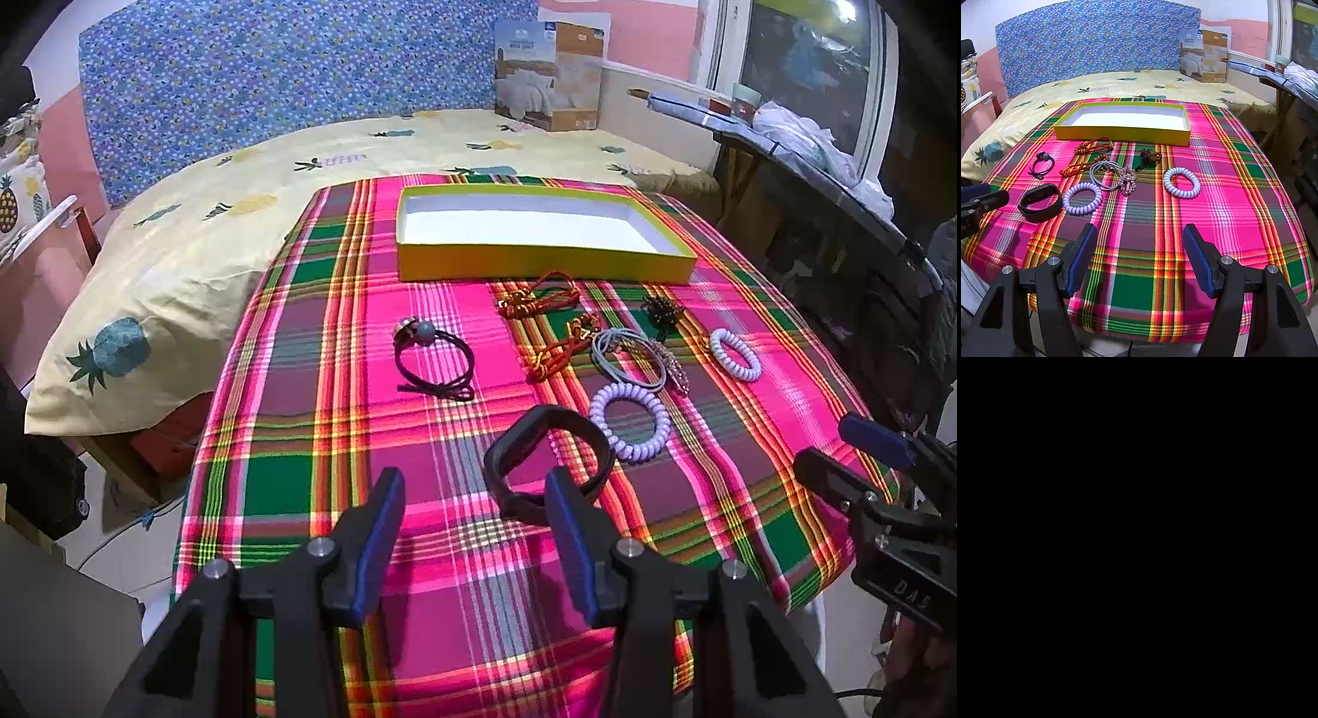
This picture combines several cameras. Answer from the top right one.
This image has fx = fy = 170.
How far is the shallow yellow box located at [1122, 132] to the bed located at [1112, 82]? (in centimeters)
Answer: 101.5 cm.
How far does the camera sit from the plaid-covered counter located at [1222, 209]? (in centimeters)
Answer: 20.1 cm.
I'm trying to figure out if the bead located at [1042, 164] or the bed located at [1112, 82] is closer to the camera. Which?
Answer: The bead.
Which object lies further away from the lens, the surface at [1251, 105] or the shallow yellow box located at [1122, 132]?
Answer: The surface at [1251, 105].
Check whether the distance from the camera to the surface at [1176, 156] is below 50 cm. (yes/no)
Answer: Yes.
